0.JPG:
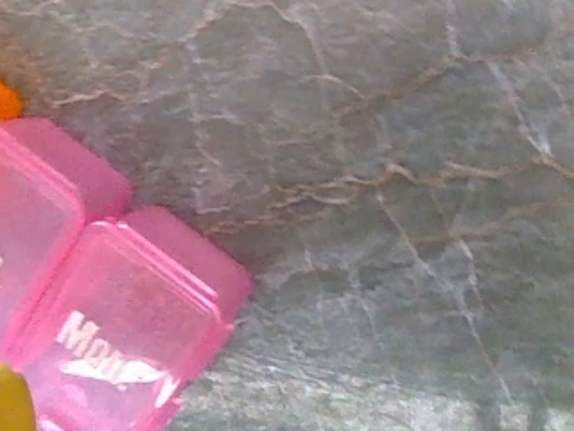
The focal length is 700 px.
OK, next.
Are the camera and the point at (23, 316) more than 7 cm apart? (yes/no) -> Yes
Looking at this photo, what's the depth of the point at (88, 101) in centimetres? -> About 13.6 cm
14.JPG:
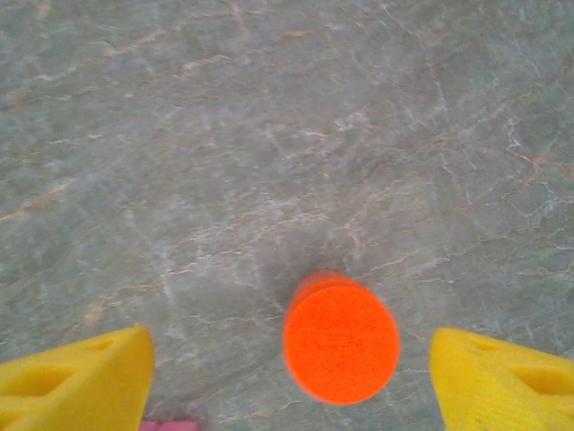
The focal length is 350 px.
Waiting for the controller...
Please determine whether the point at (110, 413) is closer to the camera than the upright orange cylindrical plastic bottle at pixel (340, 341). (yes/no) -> Yes
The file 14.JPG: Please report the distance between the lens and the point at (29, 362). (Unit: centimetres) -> About 7.0 cm
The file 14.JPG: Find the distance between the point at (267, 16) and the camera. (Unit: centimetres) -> About 28.9 cm
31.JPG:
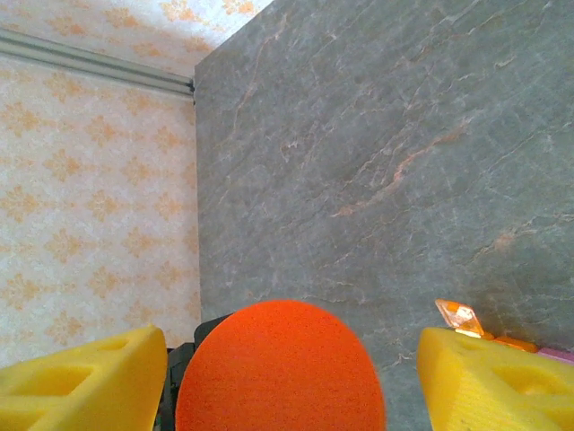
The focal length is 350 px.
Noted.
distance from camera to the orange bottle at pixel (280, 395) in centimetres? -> About 8.1 cm
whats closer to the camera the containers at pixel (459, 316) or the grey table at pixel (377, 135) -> The containers
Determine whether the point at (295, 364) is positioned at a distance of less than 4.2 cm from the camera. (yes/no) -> No
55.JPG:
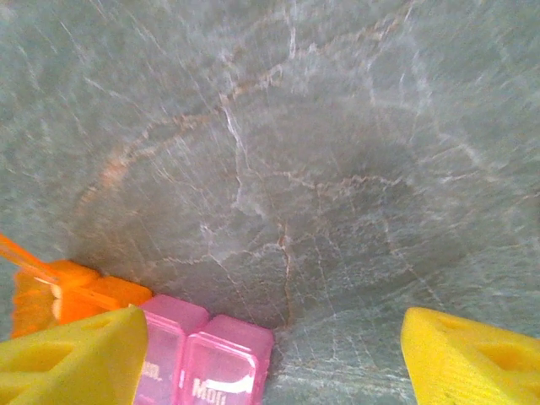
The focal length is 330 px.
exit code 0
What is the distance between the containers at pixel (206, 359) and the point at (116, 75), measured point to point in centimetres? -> About 12.4 cm
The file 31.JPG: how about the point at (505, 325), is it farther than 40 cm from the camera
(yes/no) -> No
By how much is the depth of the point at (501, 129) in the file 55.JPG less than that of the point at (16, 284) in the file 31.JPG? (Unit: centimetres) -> 46.1 cm
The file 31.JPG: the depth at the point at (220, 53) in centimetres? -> About 61.9 cm
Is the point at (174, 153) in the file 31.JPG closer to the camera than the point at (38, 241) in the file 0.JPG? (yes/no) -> No
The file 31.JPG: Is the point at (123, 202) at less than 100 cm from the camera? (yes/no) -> Yes
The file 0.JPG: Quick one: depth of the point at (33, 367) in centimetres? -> About 12.5 cm
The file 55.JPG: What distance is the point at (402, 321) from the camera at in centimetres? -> About 11.7 cm
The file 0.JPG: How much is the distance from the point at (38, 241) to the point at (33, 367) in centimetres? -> About 2.2 cm
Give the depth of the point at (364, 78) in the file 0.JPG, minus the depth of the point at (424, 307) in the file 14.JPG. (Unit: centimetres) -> -13.5 cm
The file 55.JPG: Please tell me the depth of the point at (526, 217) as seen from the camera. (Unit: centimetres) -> About 10.3 cm
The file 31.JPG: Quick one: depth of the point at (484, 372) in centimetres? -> About 6.7 cm
